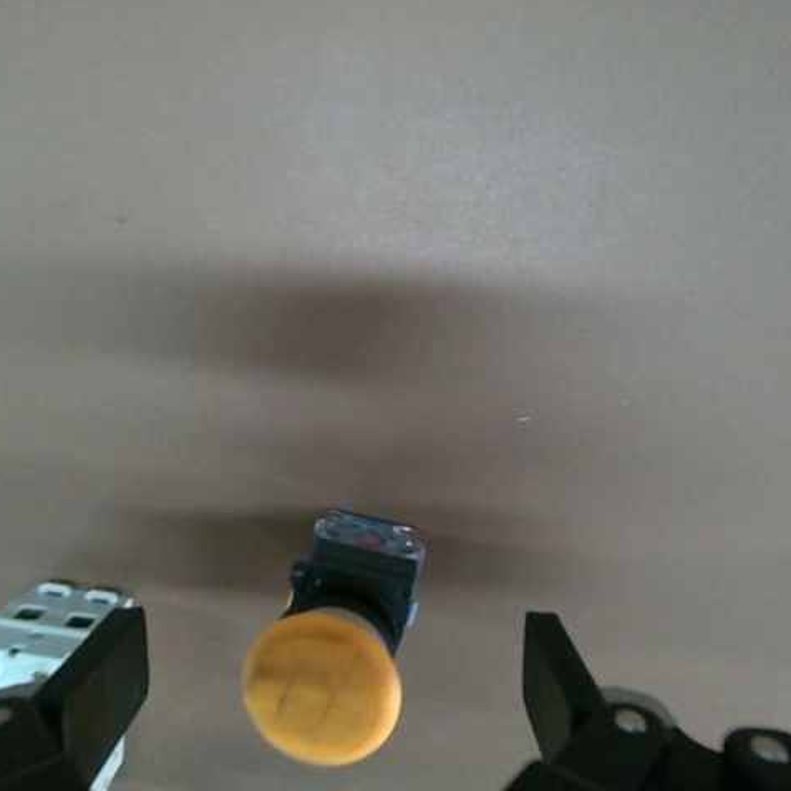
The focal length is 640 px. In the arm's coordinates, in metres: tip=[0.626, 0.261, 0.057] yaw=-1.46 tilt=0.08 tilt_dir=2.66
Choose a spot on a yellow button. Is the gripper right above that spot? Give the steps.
Yellow button: pixel (322, 684)
Where the gripper would land: (341, 629)
Offset right in the image ≈ -0.003 m
Offset up in the image ≈ -0.004 m
Image right, in the arm's axes = (cos(yaw), sin(yaw)) = (cos(-1.46), sin(-1.46)) = (0.111, -0.994)
Image up, in the arm's axes = (-sin(yaw), cos(yaw)) = (0.994, 0.111)
Move = offset right × image right + offset up × image up = -0.003 × (0.111, -0.994) + (-0.004) × (0.994, 0.111) = (-0.004, 0.003) m
Goal = tip + move = (0.626, 0.261) + (-0.004, 0.003) = (0.622, 0.264) m
Length of the move = √((-0.004)² + 0.003²) = 0.005 m
Lined up (within 0.02 m)? 0.005 < 0.02, so yes
